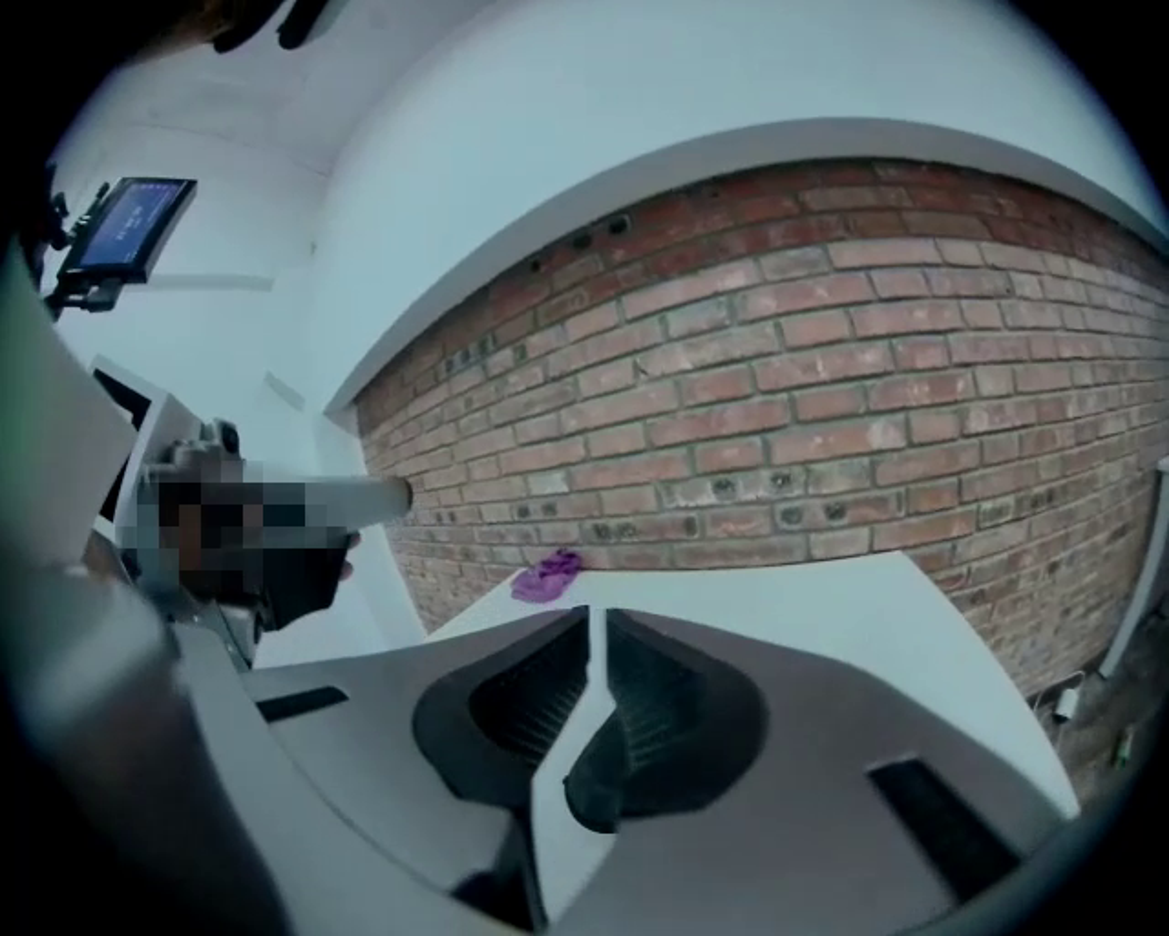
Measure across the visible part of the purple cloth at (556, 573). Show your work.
Physical size ≈ 15.9 cm
Endpoints: (516, 598), (582, 559)
Size in pixels = sqrt((582 - 516)^2 + (598 - 559)^2) = 77 px
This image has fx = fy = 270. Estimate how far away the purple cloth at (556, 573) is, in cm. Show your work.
Depth = focal length * physical size / size in pixels = 270 * 15.9 / 77 = 55.8 cm
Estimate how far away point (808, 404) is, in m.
0.355
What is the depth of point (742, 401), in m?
0.399
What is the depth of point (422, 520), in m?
0.861
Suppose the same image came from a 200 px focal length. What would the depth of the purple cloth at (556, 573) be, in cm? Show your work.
Depth = focal length * physical size / size in pixels = 200 * 15.9 / 77 = 41.3 cm
